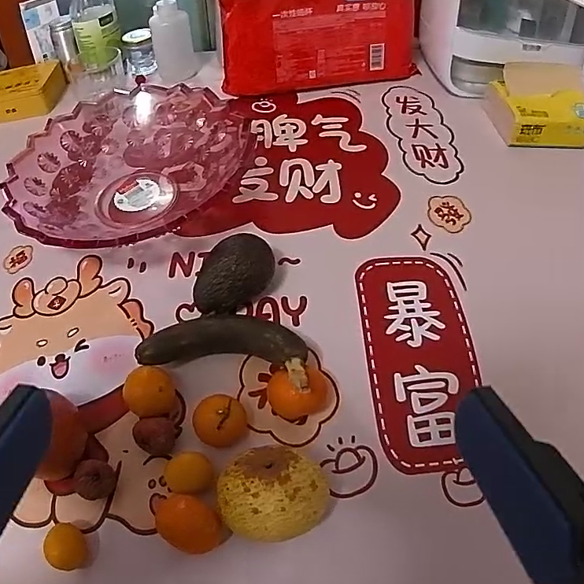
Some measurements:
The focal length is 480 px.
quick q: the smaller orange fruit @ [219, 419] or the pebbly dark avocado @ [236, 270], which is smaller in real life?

The smaller orange fruit.

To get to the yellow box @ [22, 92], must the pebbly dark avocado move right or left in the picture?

Left.

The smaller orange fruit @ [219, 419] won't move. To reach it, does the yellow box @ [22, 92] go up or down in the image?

Down.

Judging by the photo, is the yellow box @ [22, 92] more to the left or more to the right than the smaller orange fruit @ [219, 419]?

Left.

